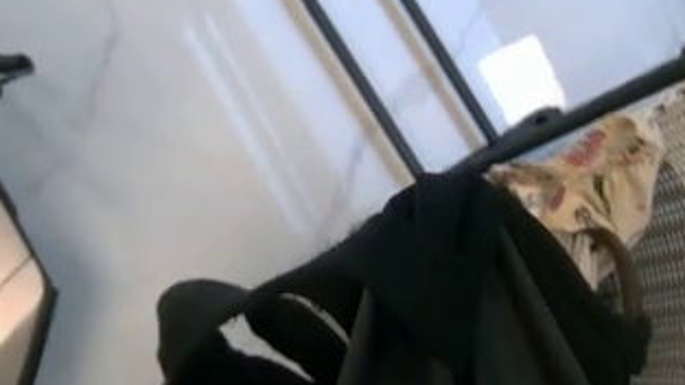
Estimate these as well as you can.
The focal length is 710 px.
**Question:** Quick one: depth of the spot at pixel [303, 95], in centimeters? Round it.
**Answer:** 106 centimeters

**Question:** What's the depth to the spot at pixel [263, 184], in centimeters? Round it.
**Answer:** 101 centimeters

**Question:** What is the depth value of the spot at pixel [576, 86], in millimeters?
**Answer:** 1279 millimeters

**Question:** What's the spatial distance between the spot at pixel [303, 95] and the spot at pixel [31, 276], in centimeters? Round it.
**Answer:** 52 centimeters

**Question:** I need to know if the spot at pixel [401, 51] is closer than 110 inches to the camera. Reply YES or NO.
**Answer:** YES

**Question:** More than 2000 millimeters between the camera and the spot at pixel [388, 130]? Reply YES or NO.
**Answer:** NO

